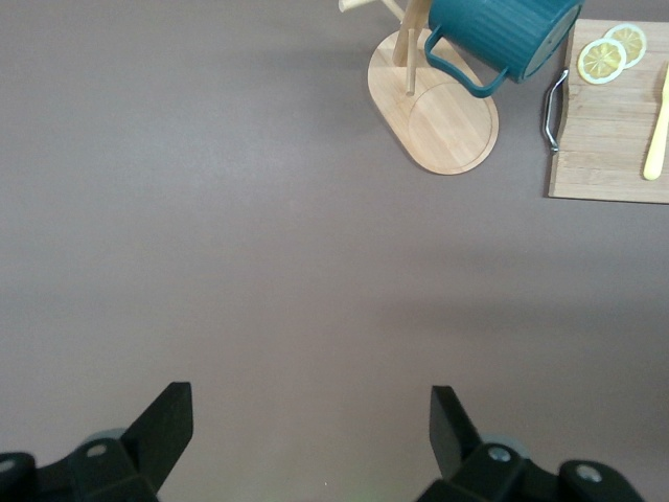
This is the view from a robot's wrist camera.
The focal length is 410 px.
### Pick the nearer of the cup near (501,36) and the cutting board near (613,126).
The cup.

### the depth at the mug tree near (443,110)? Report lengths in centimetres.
57.3 centimetres.

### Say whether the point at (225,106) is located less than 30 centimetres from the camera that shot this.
No.

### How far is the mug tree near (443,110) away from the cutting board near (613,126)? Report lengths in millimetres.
236 millimetres.

